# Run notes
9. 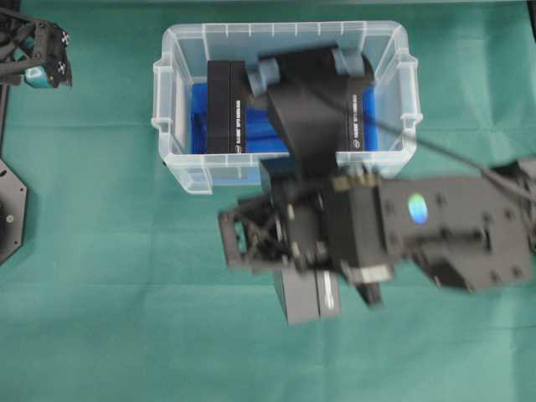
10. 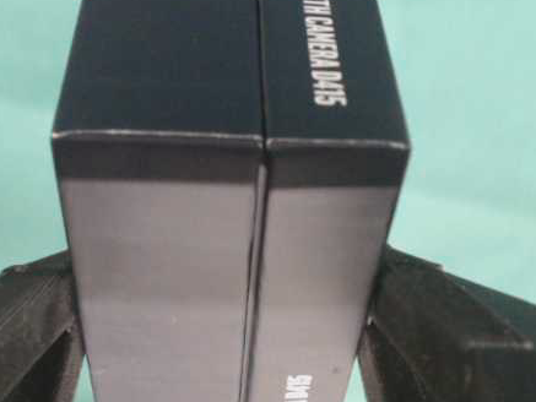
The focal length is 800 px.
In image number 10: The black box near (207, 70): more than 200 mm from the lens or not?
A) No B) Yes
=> A) No
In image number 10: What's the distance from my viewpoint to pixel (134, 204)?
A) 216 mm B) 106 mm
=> B) 106 mm
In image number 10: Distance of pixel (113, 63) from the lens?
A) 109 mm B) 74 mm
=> A) 109 mm
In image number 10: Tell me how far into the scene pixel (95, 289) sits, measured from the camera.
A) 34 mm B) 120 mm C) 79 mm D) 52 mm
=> B) 120 mm
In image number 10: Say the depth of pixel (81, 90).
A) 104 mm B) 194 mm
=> A) 104 mm
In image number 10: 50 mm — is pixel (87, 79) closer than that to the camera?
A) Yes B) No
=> B) No
